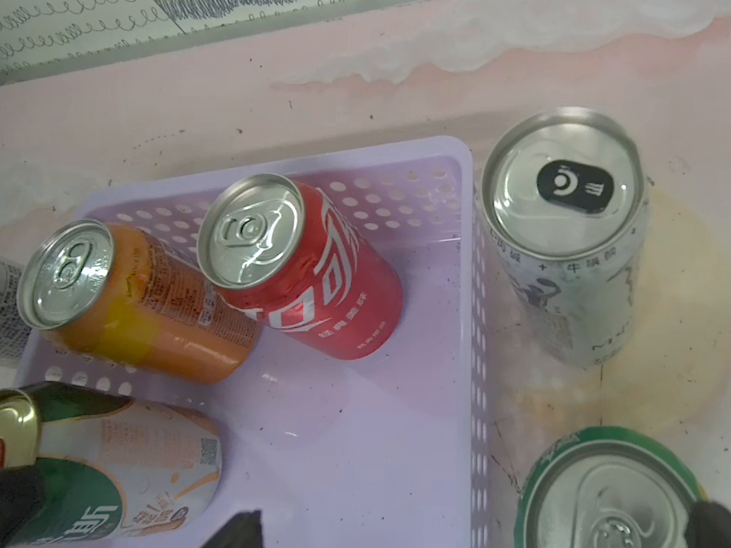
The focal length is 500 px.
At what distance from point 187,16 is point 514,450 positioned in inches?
19.84

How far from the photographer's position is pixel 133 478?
27.9cm

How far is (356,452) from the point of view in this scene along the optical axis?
0.306 metres

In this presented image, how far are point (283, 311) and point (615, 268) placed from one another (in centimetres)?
15.1

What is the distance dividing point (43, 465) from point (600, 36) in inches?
15.56

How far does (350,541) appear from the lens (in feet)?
0.946

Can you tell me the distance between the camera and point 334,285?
0.251m

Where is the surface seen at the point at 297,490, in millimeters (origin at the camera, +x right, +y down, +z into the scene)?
(-36, 117, 314)

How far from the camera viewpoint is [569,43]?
344 millimetres

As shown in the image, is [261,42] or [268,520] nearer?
[268,520]

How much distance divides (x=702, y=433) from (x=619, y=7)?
0.938 feet

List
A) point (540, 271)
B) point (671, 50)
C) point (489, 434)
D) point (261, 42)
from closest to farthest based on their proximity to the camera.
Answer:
point (540, 271) < point (489, 434) < point (671, 50) < point (261, 42)

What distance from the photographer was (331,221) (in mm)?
245

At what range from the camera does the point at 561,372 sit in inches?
10.62

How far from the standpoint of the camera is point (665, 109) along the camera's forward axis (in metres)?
0.294

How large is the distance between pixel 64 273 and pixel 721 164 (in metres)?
0.367

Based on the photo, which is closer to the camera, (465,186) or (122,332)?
(465,186)

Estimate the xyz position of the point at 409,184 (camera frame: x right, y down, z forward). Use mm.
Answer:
(27, -48, 283)

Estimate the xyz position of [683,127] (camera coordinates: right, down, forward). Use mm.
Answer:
(205, -88, 284)

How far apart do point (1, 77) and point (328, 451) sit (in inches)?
24.23

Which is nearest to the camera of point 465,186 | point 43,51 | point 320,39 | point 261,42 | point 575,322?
point 575,322

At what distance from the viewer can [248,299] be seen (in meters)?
0.238

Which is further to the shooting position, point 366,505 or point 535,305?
point 366,505
